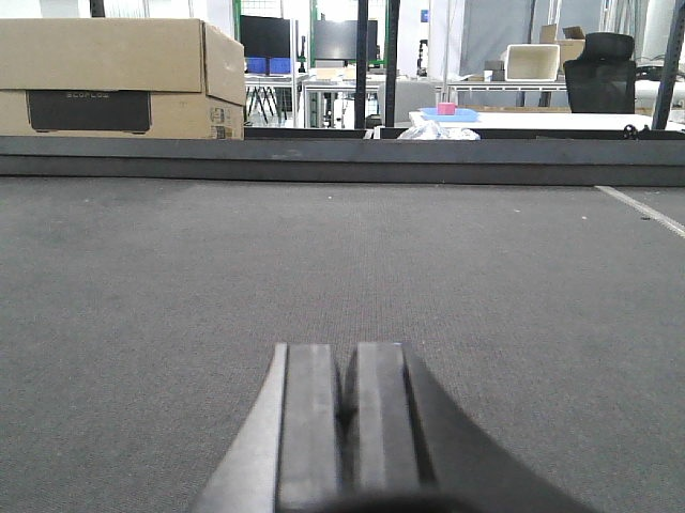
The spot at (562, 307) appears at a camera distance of 53.0 cm.
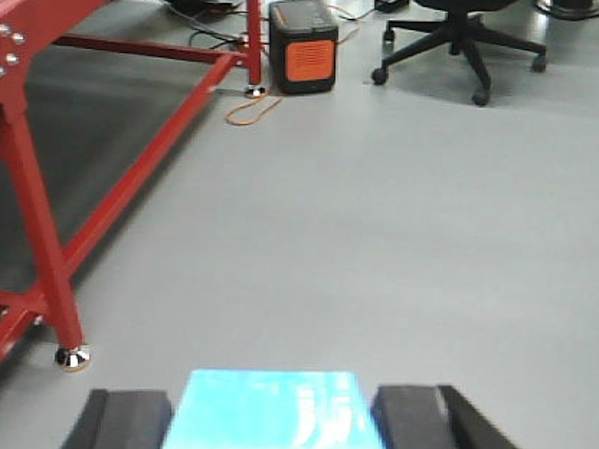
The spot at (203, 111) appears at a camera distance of 250.1 cm.
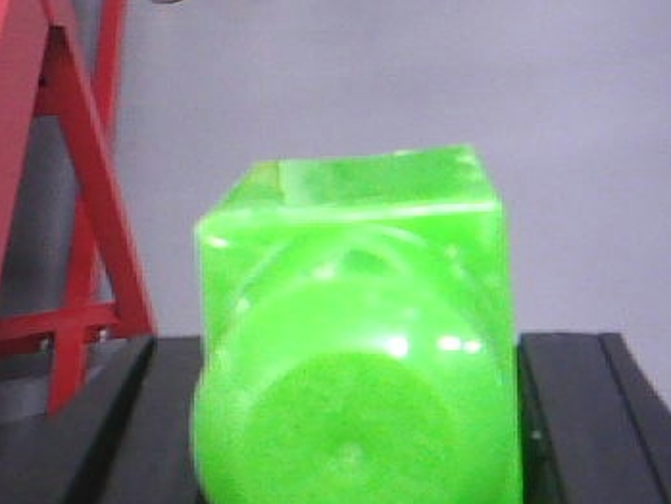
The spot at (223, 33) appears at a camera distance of 217.0 cm.
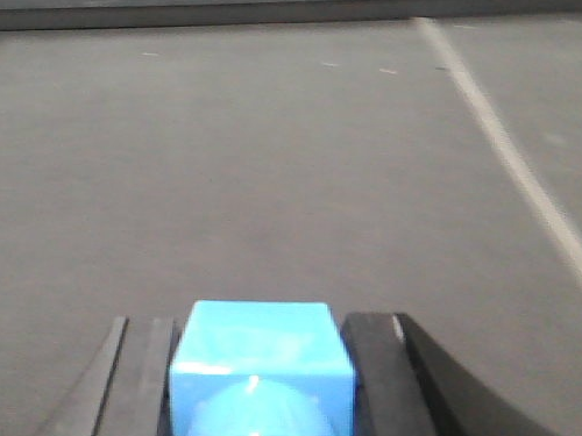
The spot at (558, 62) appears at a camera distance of 98.4 cm.
